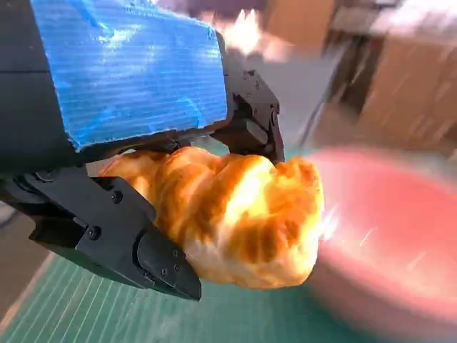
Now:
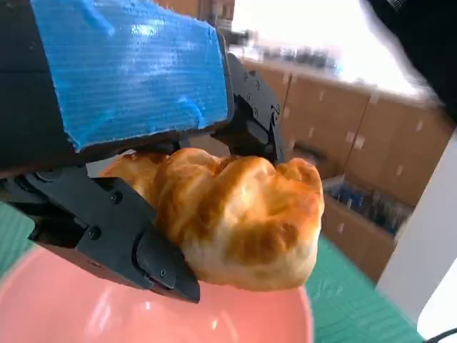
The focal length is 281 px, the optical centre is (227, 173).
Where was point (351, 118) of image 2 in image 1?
out of view
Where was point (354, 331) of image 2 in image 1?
out of view
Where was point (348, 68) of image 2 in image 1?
out of view
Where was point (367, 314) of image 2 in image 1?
out of view
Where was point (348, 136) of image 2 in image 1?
out of view
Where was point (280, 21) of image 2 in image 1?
out of view
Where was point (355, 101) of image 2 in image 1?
out of view
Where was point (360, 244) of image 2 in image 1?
out of view
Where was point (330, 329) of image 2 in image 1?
out of view
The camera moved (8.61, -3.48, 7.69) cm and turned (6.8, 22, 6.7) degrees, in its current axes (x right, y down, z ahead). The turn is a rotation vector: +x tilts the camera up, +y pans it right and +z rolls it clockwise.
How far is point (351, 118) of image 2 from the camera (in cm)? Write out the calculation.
In image 1: out of view, so can't triangulate
Depth by eye ≈ 173.1 cm
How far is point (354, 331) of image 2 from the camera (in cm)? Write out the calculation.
In image 1: out of view, so can't triangulate
Depth by eye ≈ 28.9 cm
